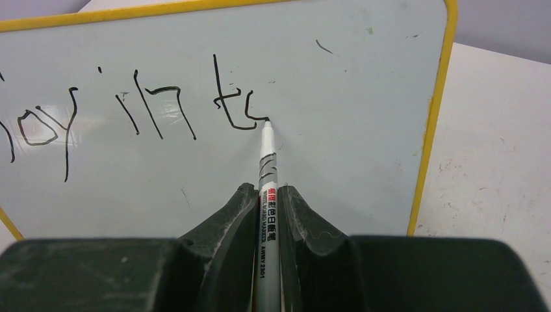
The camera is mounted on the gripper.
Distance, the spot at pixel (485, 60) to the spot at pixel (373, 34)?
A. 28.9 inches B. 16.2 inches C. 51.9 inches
B
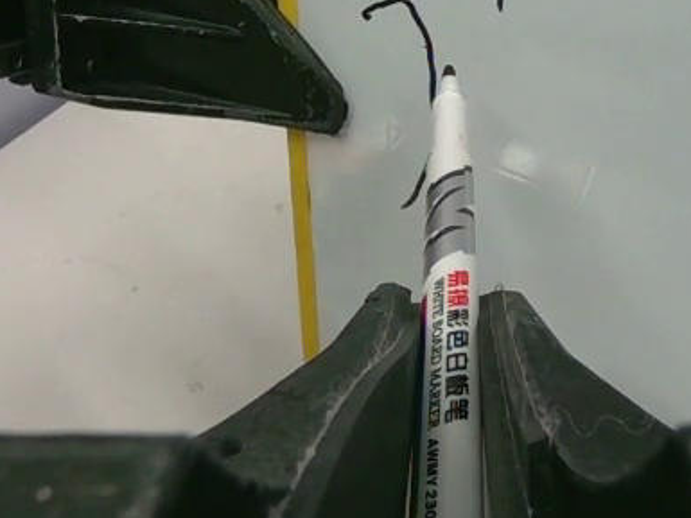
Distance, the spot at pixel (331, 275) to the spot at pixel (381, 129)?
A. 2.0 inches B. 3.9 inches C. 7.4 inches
A
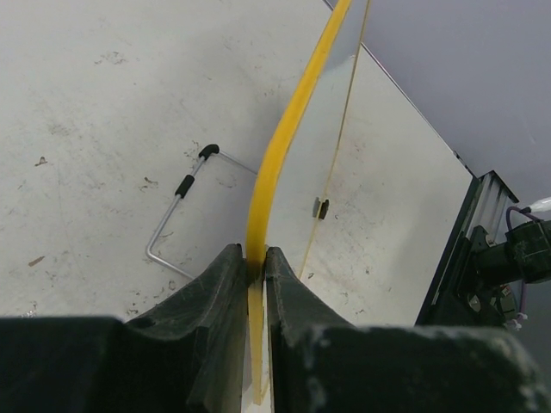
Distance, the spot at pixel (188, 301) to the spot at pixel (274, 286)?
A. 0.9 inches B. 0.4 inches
A
